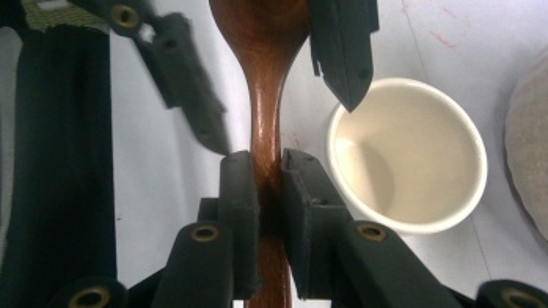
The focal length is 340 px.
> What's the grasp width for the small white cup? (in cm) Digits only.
6
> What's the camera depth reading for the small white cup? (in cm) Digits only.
17
